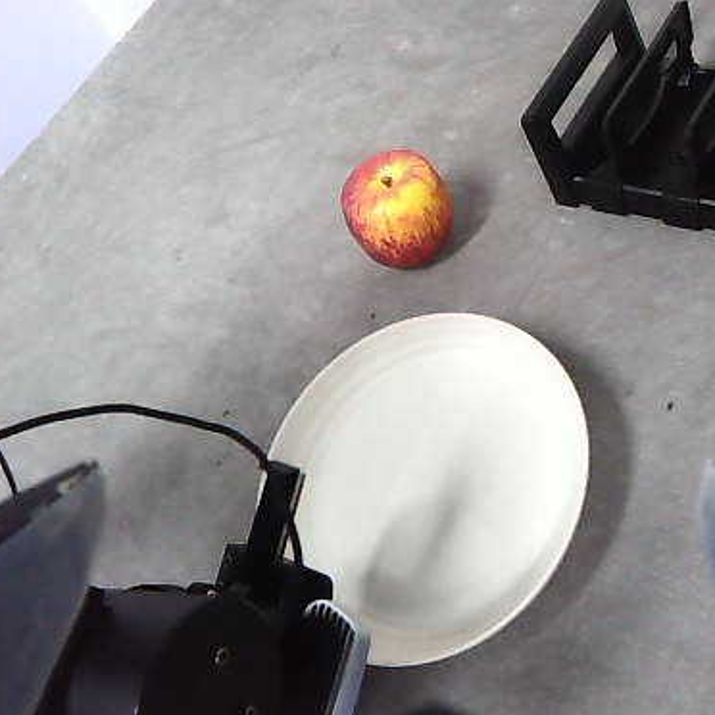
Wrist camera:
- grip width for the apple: 6.9 centimeters
